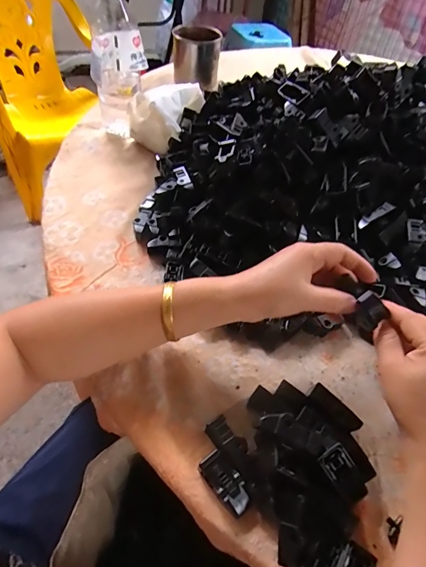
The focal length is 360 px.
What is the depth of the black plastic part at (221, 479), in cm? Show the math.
Opposite edges: (206, 456), (246, 509)
True size ~ 5.3 cm
Apparent size = sqrt((246 - 206)**2 + (509 - 456)**2) = 66 px
Depth = focal length * true size / apparent size = 360 * 5.3 / 66 = 28.9 cm
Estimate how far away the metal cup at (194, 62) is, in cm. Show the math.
Opposite edges: (203, 26), (203, 90)
True size ~ 13.1 cm
Apparent size = 90 - 26 = 64 px
Depth = focal length * true size / apparent size = 360 * 13.1 / 64 = 73.7 cm
